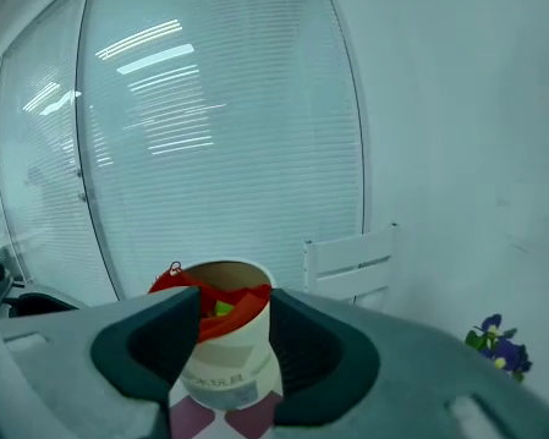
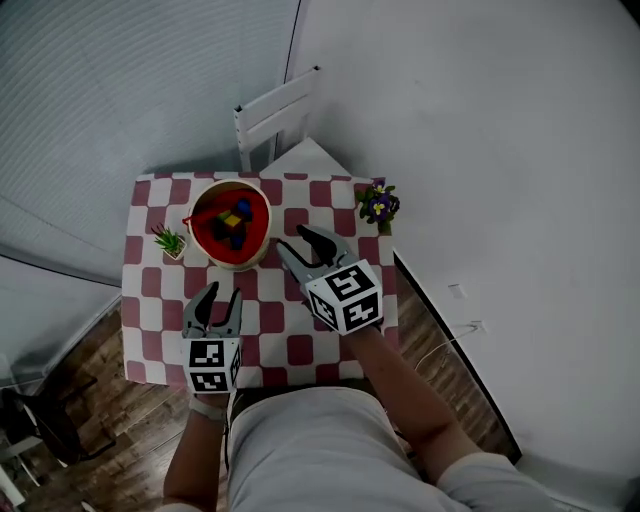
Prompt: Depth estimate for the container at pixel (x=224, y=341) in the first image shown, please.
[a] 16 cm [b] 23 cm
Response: a

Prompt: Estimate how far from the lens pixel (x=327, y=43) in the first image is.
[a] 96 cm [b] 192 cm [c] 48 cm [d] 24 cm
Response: c

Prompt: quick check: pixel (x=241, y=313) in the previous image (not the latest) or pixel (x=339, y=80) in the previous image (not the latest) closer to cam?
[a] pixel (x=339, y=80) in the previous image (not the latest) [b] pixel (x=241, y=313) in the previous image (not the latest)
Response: b

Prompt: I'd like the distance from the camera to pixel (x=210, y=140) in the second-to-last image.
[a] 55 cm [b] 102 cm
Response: a

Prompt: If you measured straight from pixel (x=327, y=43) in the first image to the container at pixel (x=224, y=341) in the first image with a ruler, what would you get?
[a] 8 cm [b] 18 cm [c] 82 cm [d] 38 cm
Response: c

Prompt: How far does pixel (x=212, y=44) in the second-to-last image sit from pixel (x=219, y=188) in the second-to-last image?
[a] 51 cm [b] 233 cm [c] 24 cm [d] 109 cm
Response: a

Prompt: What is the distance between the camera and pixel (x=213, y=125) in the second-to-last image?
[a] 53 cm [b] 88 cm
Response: a

